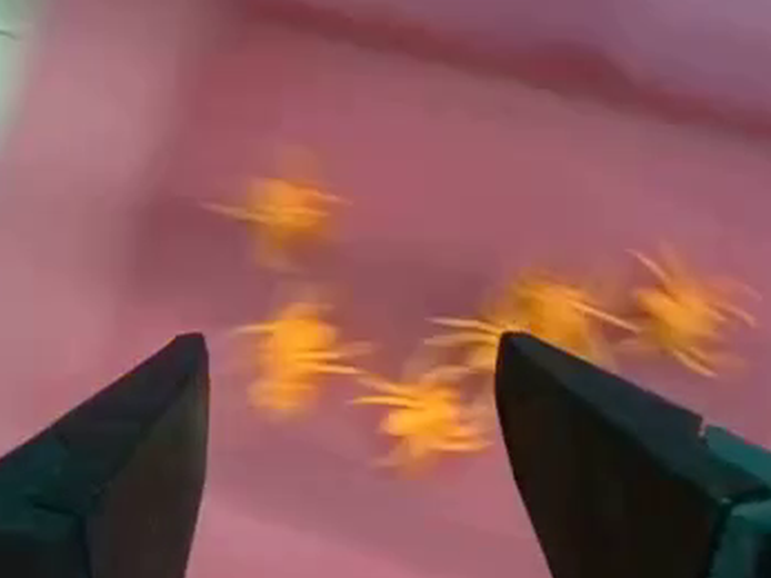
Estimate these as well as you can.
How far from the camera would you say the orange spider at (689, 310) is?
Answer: 6.9 inches.
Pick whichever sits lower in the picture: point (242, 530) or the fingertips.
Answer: Point (242, 530).
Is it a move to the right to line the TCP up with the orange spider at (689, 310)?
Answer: Yes.
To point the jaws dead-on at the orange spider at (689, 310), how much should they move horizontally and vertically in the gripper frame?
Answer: Right 3.4 inches; down 0.9 inches.
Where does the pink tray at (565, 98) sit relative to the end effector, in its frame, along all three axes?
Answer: Right 2.3 inches; up 1.0 inches; forward 3.5 inches.
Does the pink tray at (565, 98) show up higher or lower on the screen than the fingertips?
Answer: Higher.
